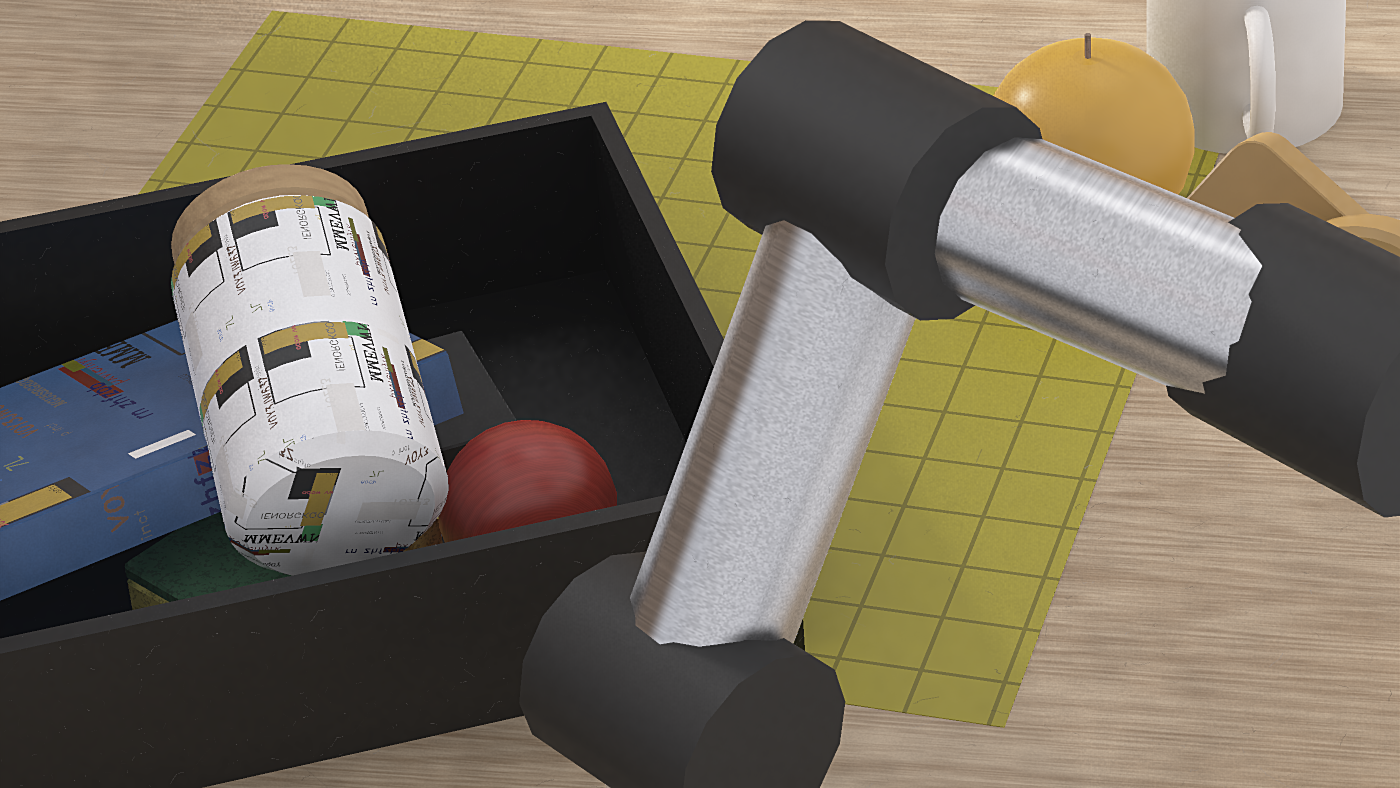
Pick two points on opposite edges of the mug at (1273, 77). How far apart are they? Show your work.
Real size: about 7.0 cm
Opposite edges: (1173, 77), (1343, 77)
Apparent size = 1343 - 1173 = 170 px
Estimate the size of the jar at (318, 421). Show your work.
Real size: about 14.6 cm
Opposite edges: (260, 167), (350, 562)
Apparent size = sqrt((350 - 260)^2 + (562 - 167)^2) = 405 px
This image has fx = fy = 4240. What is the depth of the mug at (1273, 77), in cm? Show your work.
Depth = focal length * real size / apparent size = 4240 * 7.0 / 170 = 174.6 cm
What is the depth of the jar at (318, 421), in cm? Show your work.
Depth = focal length * real size / apparent size = 4240 * 14.6 / 405 = 152.8 cm
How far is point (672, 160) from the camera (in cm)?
174.6
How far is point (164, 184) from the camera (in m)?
1.76
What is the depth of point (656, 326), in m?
1.59
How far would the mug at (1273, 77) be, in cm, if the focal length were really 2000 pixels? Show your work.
Depth = focal length * real size / apparent size = 2000 * 7.0 / 170 = 82.4 cm
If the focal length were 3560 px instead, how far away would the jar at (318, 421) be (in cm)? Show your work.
Depth = focal length * real size / apparent size = 3560 * 14.6 / 405 = 128.3 cm
